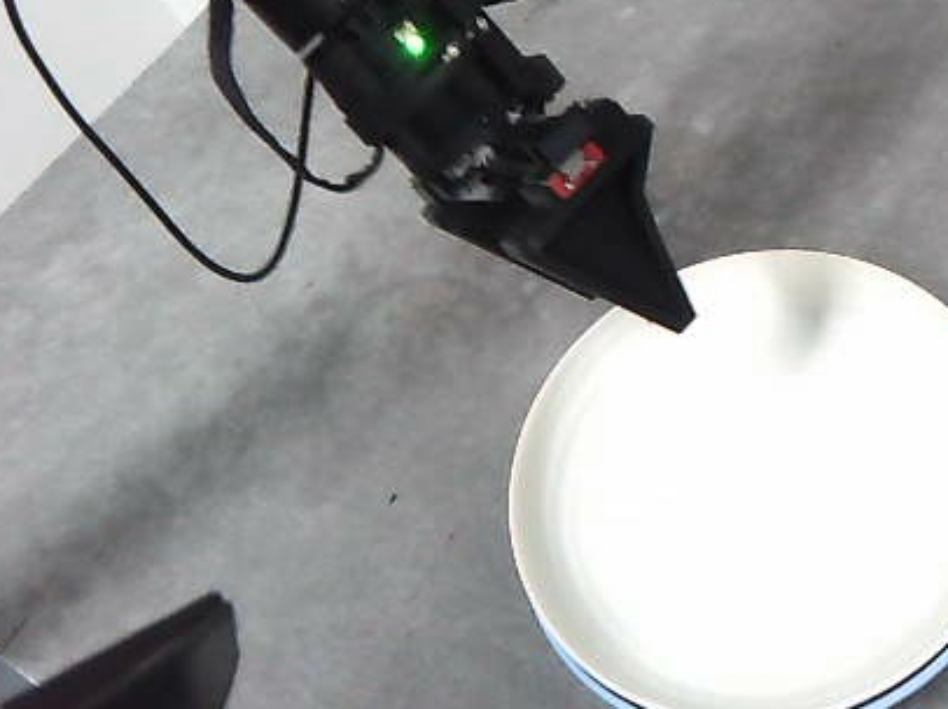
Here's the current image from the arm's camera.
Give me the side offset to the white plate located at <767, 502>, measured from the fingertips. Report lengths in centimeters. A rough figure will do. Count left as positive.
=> -6
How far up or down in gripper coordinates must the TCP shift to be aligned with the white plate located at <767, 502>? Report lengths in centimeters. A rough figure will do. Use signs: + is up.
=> -13
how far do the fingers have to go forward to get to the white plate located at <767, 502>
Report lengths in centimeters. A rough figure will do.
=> 28
